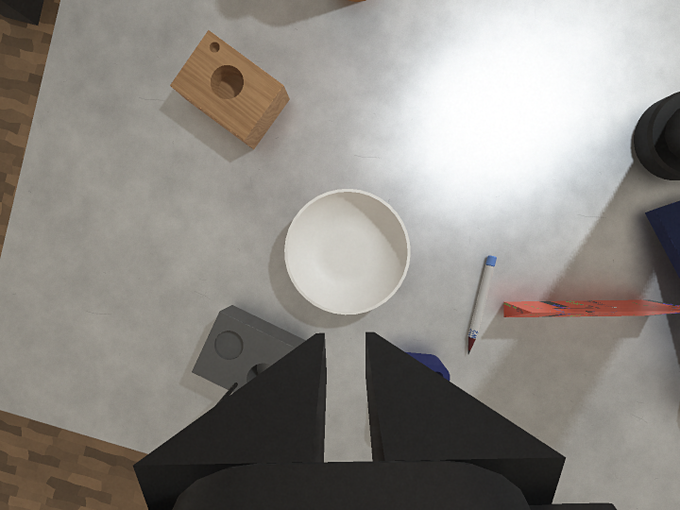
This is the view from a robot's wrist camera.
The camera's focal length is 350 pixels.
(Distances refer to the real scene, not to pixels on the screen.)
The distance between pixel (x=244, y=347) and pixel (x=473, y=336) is 246 millimetres.
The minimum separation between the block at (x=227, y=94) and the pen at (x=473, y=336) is 279 millimetres.
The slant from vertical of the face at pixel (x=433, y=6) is 90 deg.
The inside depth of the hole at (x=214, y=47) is 7 millimetres.
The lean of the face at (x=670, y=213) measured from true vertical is 78 deg.
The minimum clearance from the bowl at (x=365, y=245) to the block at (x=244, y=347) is 47 millimetres.
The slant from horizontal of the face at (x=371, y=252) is 0 deg.
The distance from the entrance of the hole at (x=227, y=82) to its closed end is 21 millimetres.
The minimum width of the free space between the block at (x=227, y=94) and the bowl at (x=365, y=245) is 91 millimetres.
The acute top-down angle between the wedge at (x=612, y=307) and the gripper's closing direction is 0 deg.
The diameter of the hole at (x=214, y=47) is 11 millimetres.
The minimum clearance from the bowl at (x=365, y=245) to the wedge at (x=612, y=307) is 117 millimetres.
